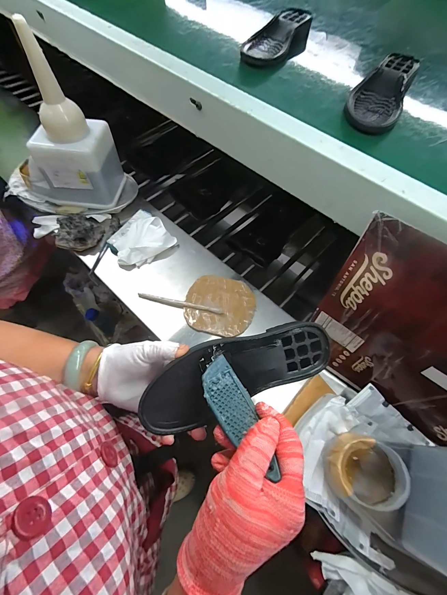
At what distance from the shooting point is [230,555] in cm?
17.7

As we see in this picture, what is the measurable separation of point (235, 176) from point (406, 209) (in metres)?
0.490

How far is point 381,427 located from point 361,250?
320mm

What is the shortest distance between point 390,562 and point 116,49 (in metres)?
0.933

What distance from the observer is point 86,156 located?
60.6 centimetres

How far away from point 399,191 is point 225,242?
462 millimetres

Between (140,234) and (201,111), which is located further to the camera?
(140,234)

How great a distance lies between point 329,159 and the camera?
13.80 inches

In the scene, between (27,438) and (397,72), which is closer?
(27,438)

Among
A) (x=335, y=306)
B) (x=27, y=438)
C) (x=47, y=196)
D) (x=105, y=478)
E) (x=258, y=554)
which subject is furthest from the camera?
(x=47, y=196)

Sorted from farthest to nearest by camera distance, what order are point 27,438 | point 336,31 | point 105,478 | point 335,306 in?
point 336,31, point 335,306, point 105,478, point 27,438

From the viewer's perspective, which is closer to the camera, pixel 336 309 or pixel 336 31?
pixel 336 309

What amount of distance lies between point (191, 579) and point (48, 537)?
0.099 metres

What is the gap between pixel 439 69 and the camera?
0.485 metres

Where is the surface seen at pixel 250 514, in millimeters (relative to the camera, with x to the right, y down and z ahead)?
(18, 144, 180)

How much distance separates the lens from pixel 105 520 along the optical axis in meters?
0.207

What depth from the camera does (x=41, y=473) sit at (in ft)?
0.646

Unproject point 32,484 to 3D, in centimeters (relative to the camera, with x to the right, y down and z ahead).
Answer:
(-13.3, 13.1, 19.0)

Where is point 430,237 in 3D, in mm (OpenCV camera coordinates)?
(229, -67, 301)

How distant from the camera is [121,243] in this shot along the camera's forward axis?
658 mm

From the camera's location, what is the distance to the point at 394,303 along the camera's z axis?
36.6 cm

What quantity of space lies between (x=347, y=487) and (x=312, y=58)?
2.736ft

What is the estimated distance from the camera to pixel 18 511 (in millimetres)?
172
